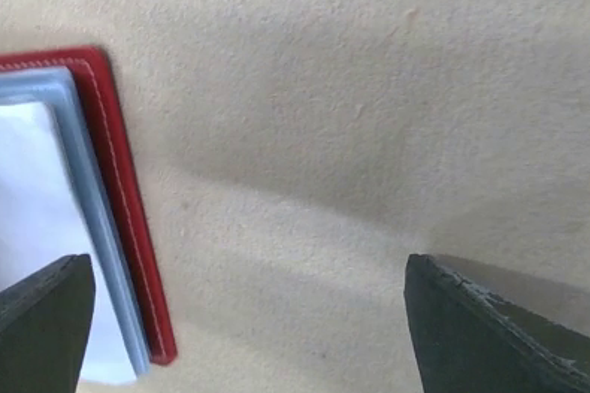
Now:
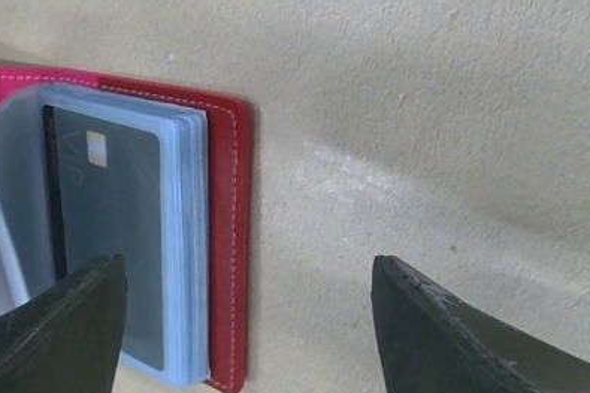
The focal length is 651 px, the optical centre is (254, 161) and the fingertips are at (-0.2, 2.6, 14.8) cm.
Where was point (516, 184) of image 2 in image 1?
[491, 204]
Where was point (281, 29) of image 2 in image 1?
[221, 34]
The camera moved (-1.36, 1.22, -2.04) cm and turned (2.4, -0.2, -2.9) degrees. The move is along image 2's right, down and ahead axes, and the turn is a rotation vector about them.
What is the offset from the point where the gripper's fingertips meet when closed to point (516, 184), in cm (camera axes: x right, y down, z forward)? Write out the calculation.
Same point in image 1: (491, 204)
Lens distortion: small
Without the rotation = (491, 204) rotated by (-2.4, 0.2, 2.9) degrees = (491, 244)
Shift in y = 244 - 184 = 60 px
Pixels from centre = 244 - 161 = 83 px
Depth = (focal length · move down - pixels from centre · move ahead) / shift = (651 · 1.22 - 83 · (-2.04)) / 60 = (794.22 - (-169.32)) / 60 = 963.54 / 60 = 16.1 cm
Right of the camera = (x - centre x) · depth / focal length = (516 - 254) · 16.1 / 651 = 6.5 cm
Down from the camera = (y - centre y) · depth / focal length = (184 - 161) · 16.1 / 651 = 0.6 cm
Offset = (right, down, depth) - fingertips = (6.5, 0.6, 16.1) - (-0.2, 2.6, 14.8) = (6.7, -2.0, 1.3) cm
Between the fingers? no
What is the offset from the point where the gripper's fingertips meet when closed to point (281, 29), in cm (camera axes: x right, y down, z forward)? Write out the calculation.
Same point in image 1: (221, 34)
Lens distortion: small
Without the rotation = (221, 34) rotated by (-2.4, 0.2, 2.9) degrees = (229, 61)
Shift in x = 229 - 281 = -52 px
Pixels from centre = 229 - 254 = -25 px
Depth = (focal length · move right - pixels from centre · move ahead) / shift = (651 · (-1.36) - (-25) · (-2.04)) / (-52) = (-885.36 - 51) / (-52) = -936.36 / (-52) = 18.0 cm
Right of the camera = (x - centre x) · depth / focal length = (281 - 254) · 18.0 / 651 = 0.7 cm
Down from the camera = (y - centre y) · depth / focal length = (29 - 161) · 18.0 / 651 = -3.6 cm
Offset = (right, down, depth) - fingertips = (0.7, -3.6, 18.0) - (-0.2, 2.6, 14.8) = (0.9, -6.2, 3.2) cm
Between the fingers? no
